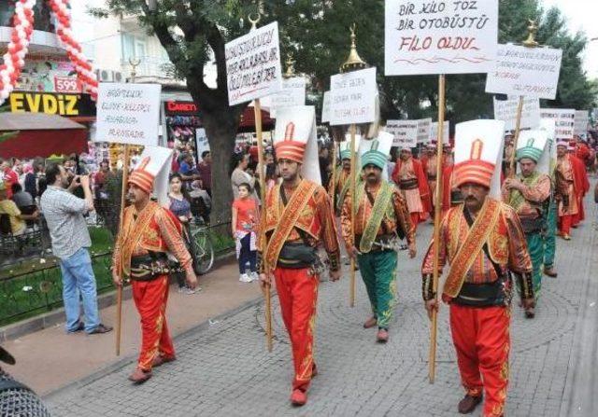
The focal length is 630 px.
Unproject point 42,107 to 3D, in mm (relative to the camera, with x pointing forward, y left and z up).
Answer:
(17969, 7362, 2897)

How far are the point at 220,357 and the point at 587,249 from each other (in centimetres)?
739

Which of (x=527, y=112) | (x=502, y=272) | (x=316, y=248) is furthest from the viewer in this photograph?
(x=527, y=112)

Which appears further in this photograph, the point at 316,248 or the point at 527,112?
the point at 527,112

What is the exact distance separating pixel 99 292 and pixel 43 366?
2294 millimetres

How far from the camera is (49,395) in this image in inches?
209

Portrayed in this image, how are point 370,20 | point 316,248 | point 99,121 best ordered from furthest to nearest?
point 370,20 > point 99,121 > point 316,248

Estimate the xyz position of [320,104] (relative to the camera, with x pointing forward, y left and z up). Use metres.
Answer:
(22.67, -0.76, 3.79)

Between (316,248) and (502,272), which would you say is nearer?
(502,272)

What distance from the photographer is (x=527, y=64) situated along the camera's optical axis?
24.0 ft

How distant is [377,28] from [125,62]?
18.5m

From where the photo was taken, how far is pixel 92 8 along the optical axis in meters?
11.5

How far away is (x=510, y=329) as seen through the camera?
6.38 meters

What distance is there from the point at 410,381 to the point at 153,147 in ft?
9.91

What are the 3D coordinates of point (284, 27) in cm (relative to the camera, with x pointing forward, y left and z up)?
(1149, 27, 333)

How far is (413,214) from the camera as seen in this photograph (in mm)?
12617

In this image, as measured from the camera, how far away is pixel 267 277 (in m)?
5.32

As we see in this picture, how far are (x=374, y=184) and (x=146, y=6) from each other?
5921mm

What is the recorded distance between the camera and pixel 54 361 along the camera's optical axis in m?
6.16

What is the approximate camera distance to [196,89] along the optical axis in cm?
1127

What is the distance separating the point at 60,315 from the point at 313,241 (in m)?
3.97

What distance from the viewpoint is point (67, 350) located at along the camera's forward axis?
6.46m
